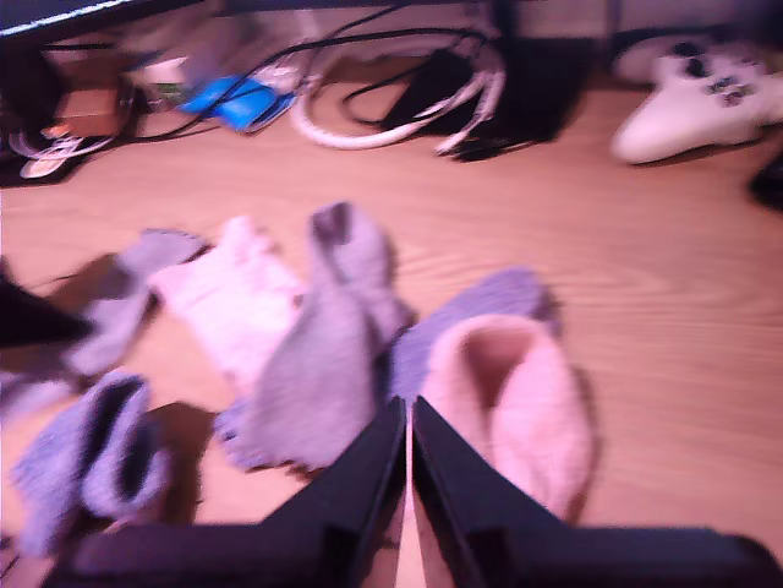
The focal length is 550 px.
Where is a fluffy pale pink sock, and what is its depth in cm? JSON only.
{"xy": [502, 382], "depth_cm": 31.1}
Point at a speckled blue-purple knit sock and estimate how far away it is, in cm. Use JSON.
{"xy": [512, 290], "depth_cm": 35.5}
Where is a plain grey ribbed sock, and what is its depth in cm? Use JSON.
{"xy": [311, 403], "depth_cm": 30.5}
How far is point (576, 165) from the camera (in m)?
0.460
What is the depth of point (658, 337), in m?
0.335
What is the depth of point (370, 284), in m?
0.398
